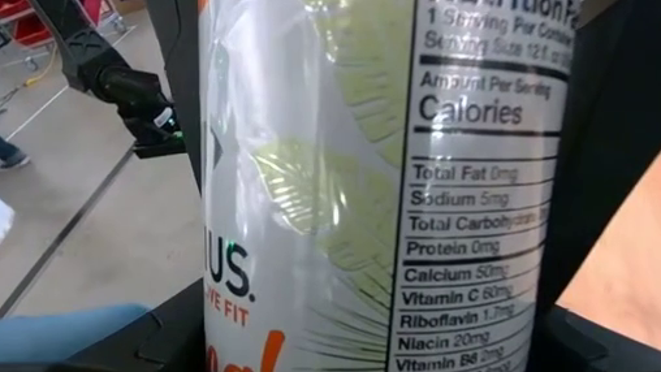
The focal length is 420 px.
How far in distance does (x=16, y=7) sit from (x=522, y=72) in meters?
4.998

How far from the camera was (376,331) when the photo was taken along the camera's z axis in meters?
0.053

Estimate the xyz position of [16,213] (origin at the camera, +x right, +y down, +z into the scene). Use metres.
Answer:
(-1.791, 0.158, 2.281)

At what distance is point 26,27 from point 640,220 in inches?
199.63

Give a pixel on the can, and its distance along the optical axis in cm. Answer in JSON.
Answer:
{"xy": [377, 200], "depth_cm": 5.2}

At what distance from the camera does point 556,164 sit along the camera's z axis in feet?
0.223

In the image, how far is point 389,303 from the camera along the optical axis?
0.053 metres

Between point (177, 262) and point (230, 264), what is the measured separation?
1676 millimetres

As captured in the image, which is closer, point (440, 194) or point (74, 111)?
point (440, 194)

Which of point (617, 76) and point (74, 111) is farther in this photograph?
point (74, 111)

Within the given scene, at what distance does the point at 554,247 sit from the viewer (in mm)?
70

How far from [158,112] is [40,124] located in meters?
3.368

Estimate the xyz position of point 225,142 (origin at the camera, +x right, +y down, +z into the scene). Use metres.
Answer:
(-0.015, -0.006, 0.060)

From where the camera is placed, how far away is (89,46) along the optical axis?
1.623ft

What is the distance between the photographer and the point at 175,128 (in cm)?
57.7

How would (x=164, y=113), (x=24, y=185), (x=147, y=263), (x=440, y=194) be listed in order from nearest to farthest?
(x=440, y=194)
(x=164, y=113)
(x=147, y=263)
(x=24, y=185)

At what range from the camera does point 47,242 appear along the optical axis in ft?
6.495

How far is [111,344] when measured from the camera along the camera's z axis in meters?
0.060
